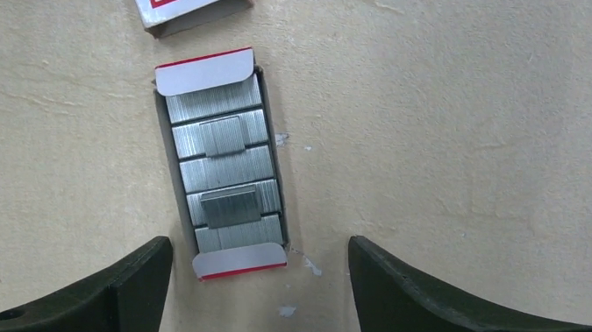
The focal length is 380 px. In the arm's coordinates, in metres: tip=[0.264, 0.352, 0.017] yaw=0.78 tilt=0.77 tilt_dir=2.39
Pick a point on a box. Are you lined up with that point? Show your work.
Box: pixel (210, 88)
Where the gripper would land if it went straight down: (259, 243)
Offset right in the image ≈ -0.015 m
Offset up in the image ≈ 0.057 m
Image right, in the arm's axes = (cos(yaw), sin(yaw)) = (cos(0.78), sin(0.78)) = (0.711, 0.703)
Image up, in the arm's axes = (-sin(yaw), cos(yaw)) = (-0.703, 0.711)
Move = offset right × image right + offset up × image up = -0.015 × (0.711, 0.703) + 0.057 × (-0.703, 0.711) = (-0.051, 0.030) m
Goal = tip + move = (0.264, 0.352) + (-0.051, 0.030) = (0.213, 0.382) m
Distance to move = √((-0.051)² + 0.030²) = 0.059 m
Lined up (within 0.02 m)? 0.059 ≥ 0.02, so no
